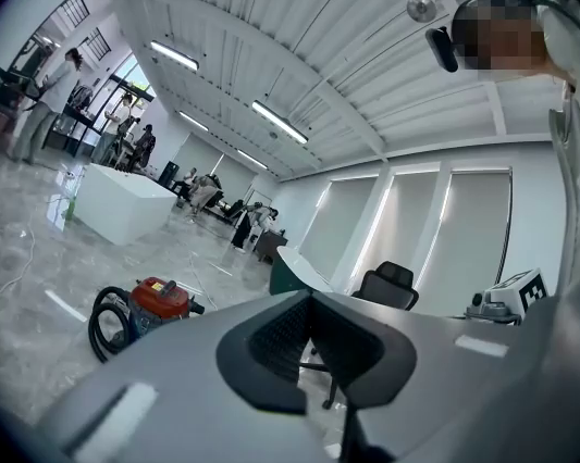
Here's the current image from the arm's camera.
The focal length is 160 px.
> Point (398, 121) and point (285, 109): distance in m? Return JSON.
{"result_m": 2.01}
> Measure how far point (369, 217) and point (183, 107) are from each other. I need it in m. Return JSON.
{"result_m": 6.04}
> Distance from camera: which is greater, point (285, 109) or point (211, 289)? Return JSON.
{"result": "point (285, 109)"}
> Give me the depth of point (369, 217). I need it in m. Return JSON.
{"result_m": 2.26}
> Point (396, 249) closer than 3.2 metres to the lens? Return JSON.
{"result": true}
> Point (398, 121) and point (183, 107): how much farther off is the second one in m? Return JSON.
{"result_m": 2.18}
> Depth to point (417, 252), please. I need it in m. Return JSON.
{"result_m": 1.51}
